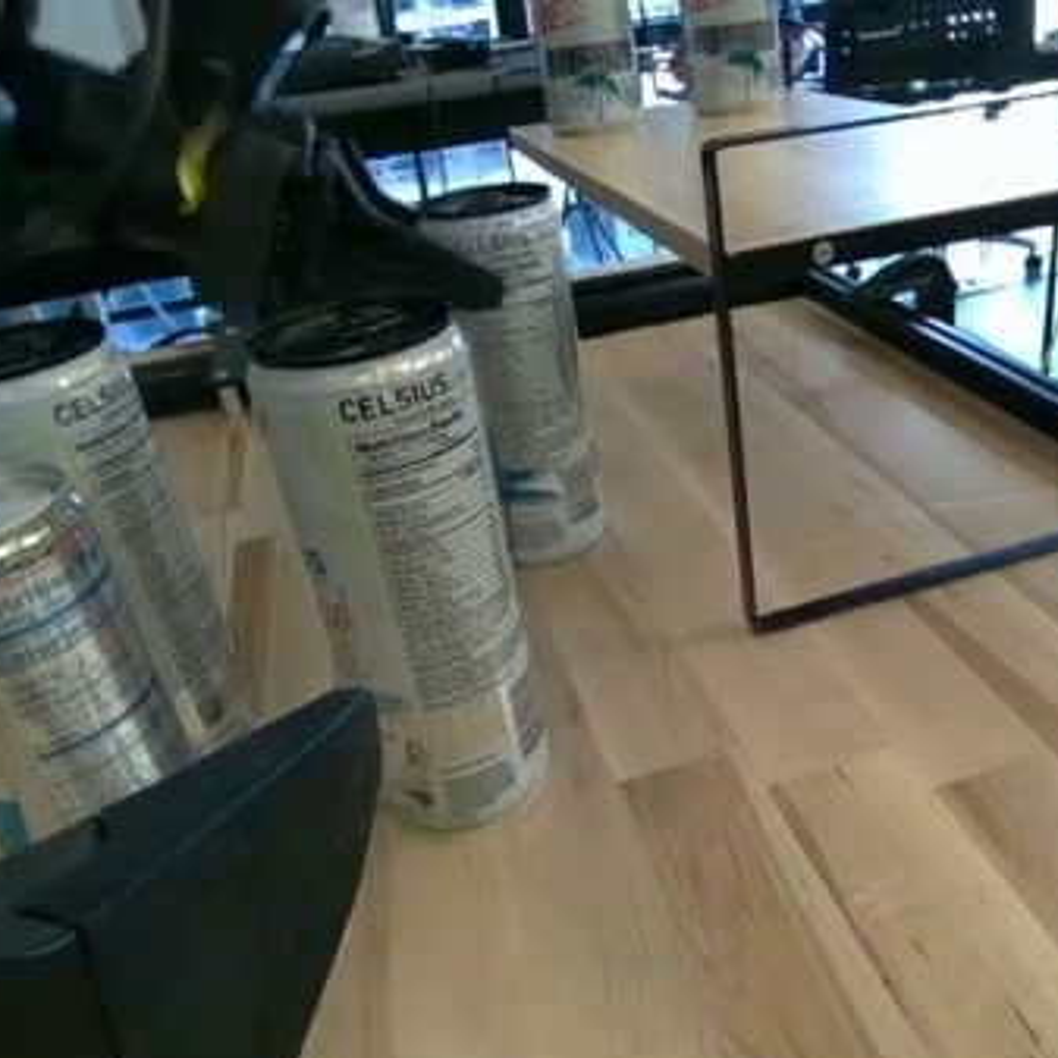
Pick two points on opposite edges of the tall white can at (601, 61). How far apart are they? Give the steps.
True size ≈ 5.3 cm
Edges: (544, 69), (634, 58)
Size in the image = √((634 − 544)² + (69 − 58)²) = 91 px
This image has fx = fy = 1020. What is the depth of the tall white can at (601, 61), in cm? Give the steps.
Distance = focal length × true size ÷ size in the image = 1020 × 5.3 ÷ 91 = 59.4 cm
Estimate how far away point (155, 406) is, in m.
0.683
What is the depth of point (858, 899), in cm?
28.4
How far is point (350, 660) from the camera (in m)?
0.290
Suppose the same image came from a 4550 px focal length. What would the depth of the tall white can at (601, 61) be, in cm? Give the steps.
Distance = focal length × true size ÷ size in the image = 4550 × 5.3 ÷ 91 = 265.0 cm
